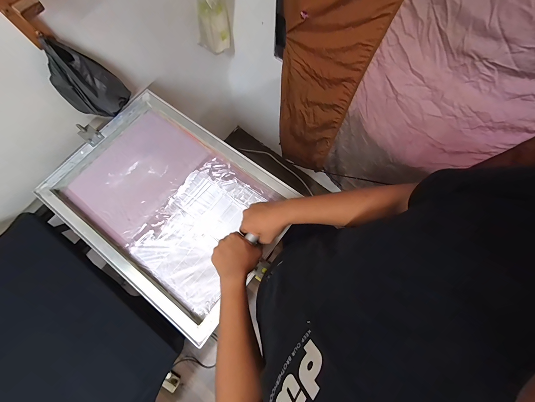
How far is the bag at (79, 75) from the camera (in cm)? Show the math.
Edges: (39, 37), (127, 103)
True span ~ 31.9 cm
Span in pixels = sqrt((127 - 39)**2 + (103 - 37)**2) = 110 px
Focal length ~ 240 px
Distance = focal length * true span / span in pixels = 240 * 31.9 / 110 = 69.6 cm
